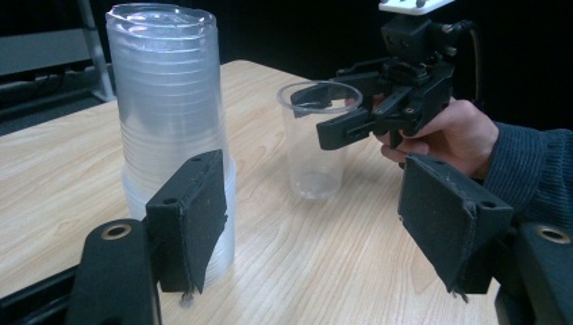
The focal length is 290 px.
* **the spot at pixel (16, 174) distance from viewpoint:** 0.300 m
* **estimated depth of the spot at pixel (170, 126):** 0.147 m
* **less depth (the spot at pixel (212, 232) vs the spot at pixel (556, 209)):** the spot at pixel (212, 232)
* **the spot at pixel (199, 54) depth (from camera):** 0.138 m
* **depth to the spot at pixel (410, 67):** 0.251 m
